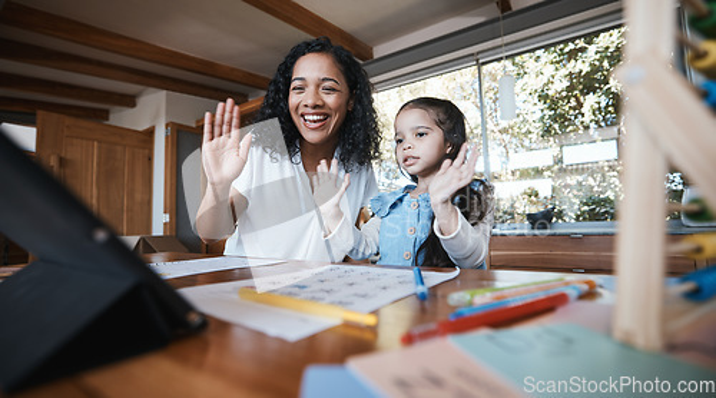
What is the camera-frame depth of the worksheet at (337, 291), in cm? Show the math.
Opposite edges: (194, 286), (434, 286)
True size parallel to the image plane ~ 31.7 cm
Size in pixels = 434 - 194 = 240 px
Focal length ~ 350 px
Distance from the camera = focal length * true size / size in pixels = 350 * 31.7 / 240 = 46.2 cm
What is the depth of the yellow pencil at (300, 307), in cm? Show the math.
Opposite edges: (238, 292), (377, 321)
True size parallel to the image plane ~ 14.7 cm
Size in pixels = sqrt((377 - 238)**2 + (321 - 292)**2) = 142 px
Distance from the camera = focal length * true size / size in pixels = 350 * 14.7 / 142 = 36.2 cm
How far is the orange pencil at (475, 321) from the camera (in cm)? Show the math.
Opposite edges: (400, 339), (570, 298)
True size parallel to the image plane ~ 14.8 cm
Size in pixels = sqrt((570 - 400)**2 + (339 - 298)**2) = 175 px
Distance from the camera = focal length * true size / size in pixels = 350 * 14.8 / 175 = 29.6 cm
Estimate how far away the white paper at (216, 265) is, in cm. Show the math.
Opposite edges: (157, 273), (281, 260)
True size parallel to the image plane ~ 28.2 cm
Size in pixels = sqrt((281 - 157)**2 + (273 - 260)**2) = 125 px
Distance from the camera = focal length * true size / size in pixels = 350 * 28.2 / 125 = 79.0 cm
